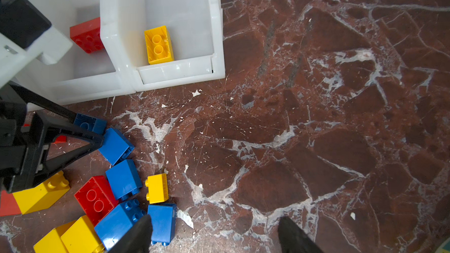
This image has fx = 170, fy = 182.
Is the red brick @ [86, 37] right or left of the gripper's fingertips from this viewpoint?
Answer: left
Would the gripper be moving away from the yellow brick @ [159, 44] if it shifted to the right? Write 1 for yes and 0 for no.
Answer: 1
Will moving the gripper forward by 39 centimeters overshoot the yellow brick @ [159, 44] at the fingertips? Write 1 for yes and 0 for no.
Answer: 1
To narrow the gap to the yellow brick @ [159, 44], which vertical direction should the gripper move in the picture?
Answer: up
